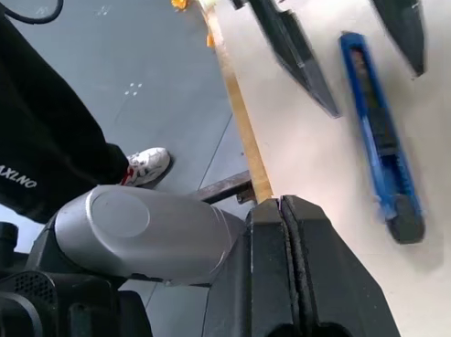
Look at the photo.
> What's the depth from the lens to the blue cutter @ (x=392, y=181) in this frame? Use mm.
About 147 millimetres from the camera.
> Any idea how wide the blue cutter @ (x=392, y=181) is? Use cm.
I'd put it at 1.4 centimetres.
